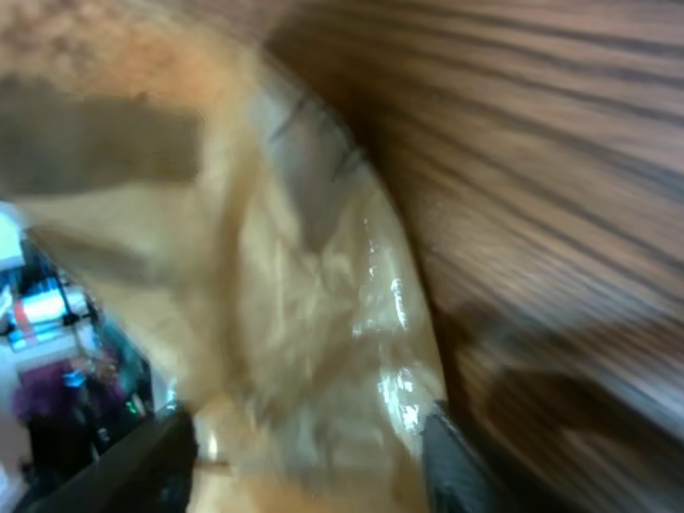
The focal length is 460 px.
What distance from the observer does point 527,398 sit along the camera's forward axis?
0.333 ft

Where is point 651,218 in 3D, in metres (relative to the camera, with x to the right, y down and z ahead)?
(0.046, -0.006, 0.073)

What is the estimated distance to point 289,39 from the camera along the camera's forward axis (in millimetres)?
143

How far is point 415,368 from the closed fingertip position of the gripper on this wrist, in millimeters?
38

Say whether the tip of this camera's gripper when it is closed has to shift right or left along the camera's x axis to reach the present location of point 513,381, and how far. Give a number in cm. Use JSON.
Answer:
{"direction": "right", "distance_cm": 4.4}

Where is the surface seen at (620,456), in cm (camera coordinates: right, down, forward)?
(5.0, 3.6, 8.7)

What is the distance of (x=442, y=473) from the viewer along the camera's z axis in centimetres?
8.4

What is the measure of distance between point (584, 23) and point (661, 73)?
14mm

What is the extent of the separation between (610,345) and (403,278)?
50mm

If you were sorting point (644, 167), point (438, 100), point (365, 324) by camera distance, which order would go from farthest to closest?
point (365, 324)
point (438, 100)
point (644, 167)

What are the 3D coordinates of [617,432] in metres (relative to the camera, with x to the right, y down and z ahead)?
(0.049, 0.032, 0.086)

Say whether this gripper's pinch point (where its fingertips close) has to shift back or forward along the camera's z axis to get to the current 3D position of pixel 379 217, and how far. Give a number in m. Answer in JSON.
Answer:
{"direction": "forward", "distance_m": 0.029}

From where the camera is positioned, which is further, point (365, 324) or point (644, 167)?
point (365, 324)

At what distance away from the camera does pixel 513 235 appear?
0.308 ft

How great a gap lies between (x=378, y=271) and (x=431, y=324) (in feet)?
0.063

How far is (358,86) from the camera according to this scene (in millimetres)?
122

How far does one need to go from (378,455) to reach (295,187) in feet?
0.250

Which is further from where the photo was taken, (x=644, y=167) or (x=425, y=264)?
(x=425, y=264)

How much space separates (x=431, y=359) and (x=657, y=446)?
0.050 m

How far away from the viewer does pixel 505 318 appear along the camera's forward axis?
101 mm

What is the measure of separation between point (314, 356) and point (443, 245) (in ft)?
0.159

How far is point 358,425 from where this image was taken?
0.416 feet

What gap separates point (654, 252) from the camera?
74 mm

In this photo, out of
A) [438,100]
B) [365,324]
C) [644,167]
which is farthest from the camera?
[365,324]

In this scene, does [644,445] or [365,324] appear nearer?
[644,445]

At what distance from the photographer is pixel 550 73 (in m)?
0.079

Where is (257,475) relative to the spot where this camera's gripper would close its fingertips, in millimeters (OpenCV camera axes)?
(-17, 28, 35)
